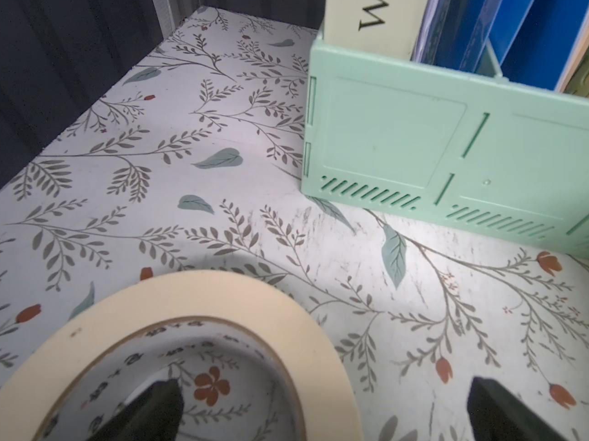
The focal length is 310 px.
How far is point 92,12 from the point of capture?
11.59 inches

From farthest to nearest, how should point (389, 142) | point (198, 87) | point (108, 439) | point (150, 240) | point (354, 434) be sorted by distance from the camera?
point (198, 87)
point (150, 240)
point (389, 142)
point (354, 434)
point (108, 439)

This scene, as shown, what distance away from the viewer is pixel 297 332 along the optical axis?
114 millimetres

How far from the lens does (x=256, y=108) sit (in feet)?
0.82

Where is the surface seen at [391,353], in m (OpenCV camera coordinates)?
(0.047, 0.060, 0.144)

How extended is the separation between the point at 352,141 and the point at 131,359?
133mm

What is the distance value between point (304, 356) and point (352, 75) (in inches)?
4.36

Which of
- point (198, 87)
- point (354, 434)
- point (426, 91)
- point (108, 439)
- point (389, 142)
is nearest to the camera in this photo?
point (108, 439)

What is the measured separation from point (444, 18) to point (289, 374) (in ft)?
0.52

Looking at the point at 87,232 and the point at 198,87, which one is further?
the point at 198,87

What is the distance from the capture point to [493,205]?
165mm

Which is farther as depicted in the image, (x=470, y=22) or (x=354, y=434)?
(x=470, y=22)

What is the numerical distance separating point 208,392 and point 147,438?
5.4cm

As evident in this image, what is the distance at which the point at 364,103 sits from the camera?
0.14m

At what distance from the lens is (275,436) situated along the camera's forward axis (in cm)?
12.6

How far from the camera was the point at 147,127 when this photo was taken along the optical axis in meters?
0.23

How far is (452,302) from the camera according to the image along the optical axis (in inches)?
6.29

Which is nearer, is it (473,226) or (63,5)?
(473,226)

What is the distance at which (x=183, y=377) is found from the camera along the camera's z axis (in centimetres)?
13.9

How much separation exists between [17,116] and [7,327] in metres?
0.18

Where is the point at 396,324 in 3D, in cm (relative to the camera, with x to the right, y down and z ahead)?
(5.3, 5.0, 15.2)

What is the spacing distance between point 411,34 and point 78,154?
8.31 inches

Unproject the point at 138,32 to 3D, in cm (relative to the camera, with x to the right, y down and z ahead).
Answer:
(-16.8, -19.3, 35.1)
